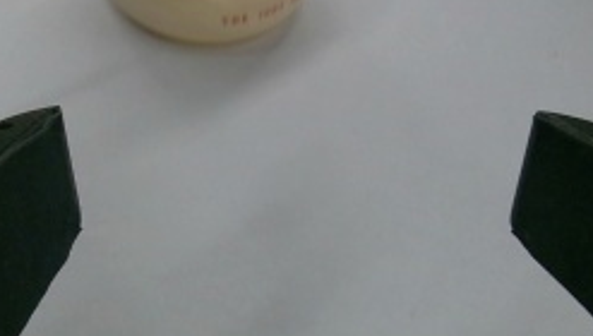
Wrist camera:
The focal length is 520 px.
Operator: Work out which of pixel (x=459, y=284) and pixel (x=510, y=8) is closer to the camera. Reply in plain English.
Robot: Checking pixel (x=459, y=284) against pixel (x=510, y=8), the one with less depth is pixel (x=459, y=284).
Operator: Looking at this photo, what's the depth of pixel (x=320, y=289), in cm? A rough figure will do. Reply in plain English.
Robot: In camera coordinates, pixel (x=320, y=289) has a depth of 19 centimetres.
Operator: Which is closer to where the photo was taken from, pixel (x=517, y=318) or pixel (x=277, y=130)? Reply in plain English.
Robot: Weighing pixel (x=517, y=318) against pixel (x=277, y=130) for camera distance, the nearer is pixel (x=517, y=318).
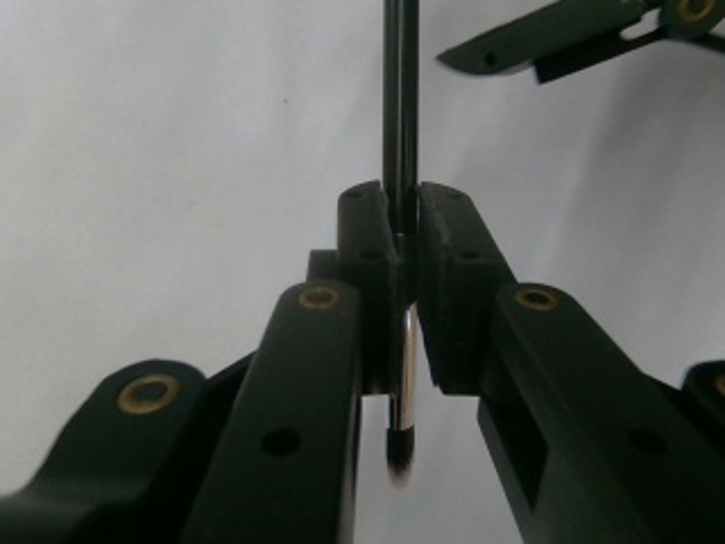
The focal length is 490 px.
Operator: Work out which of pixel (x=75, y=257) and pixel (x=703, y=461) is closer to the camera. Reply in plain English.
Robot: Checking pixel (x=75, y=257) against pixel (x=703, y=461), the one with less depth is pixel (x=703, y=461).
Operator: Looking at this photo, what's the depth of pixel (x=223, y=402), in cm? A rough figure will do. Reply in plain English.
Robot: In camera coordinates, pixel (x=223, y=402) has a depth of 7 centimetres.
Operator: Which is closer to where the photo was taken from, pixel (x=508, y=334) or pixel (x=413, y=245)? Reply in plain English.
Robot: Weighing pixel (x=508, y=334) against pixel (x=413, y=245) for camera distance, the nearer is pixel (x=508, y=334).
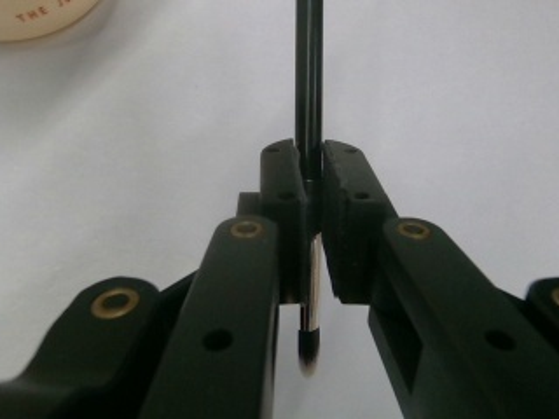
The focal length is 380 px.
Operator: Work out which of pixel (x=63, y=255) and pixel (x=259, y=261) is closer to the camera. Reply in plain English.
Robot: Checking pixel (x=63, y=255) against pixel (x=259, y=261), the one with less depth is pixel (x=259, y=261).
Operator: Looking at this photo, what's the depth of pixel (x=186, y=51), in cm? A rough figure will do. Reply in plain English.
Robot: In camera coordinates, pixel (x=186, y=51) has a depth of 19 centimetres.
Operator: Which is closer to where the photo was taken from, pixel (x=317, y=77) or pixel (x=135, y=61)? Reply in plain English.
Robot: Weighing pixel (x=317, y=77) against pixel (x=135, y=61) for camera distance, the nearer is pixel (x=317, y=77).
